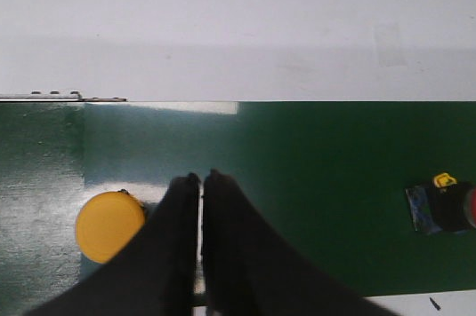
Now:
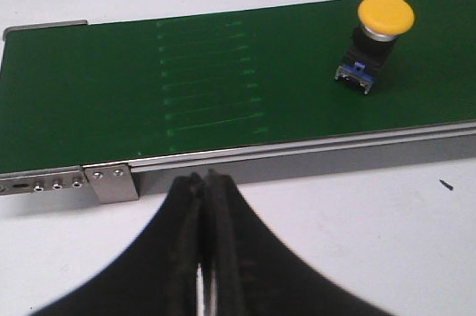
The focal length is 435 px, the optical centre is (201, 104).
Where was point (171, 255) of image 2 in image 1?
on the gripper
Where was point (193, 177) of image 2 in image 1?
on the gripper
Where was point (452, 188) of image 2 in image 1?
[439, 308]
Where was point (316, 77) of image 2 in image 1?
[343, 216]
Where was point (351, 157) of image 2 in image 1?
hidden
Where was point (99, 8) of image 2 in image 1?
[89, 21]
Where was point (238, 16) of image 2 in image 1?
[265, 110]
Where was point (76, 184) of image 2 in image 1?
out of view
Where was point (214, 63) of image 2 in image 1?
hidden
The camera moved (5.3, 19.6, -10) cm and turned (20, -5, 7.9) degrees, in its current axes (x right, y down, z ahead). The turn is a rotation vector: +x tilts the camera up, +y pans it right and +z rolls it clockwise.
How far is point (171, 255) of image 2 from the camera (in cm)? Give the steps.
Match in image 1: it moves with the camera, so can't triangulate
Depth by eye: about 7.7 cm
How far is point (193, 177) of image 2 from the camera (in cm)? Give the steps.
Match in image 1: it moves with the camera, so can't triangulate
Depth by eye: about 11.5 cm
